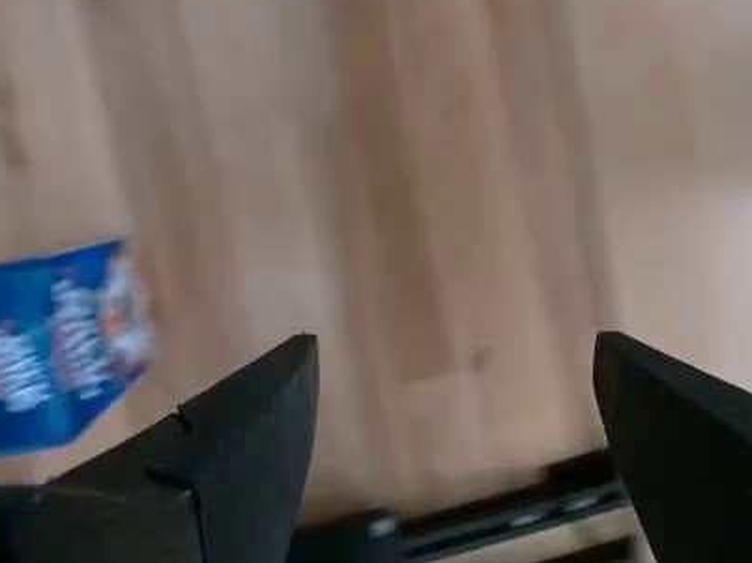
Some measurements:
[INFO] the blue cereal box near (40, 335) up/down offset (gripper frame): down 2.1 inches
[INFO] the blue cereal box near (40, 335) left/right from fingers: left 5.9 inches
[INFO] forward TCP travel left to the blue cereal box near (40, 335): 4.2 inches
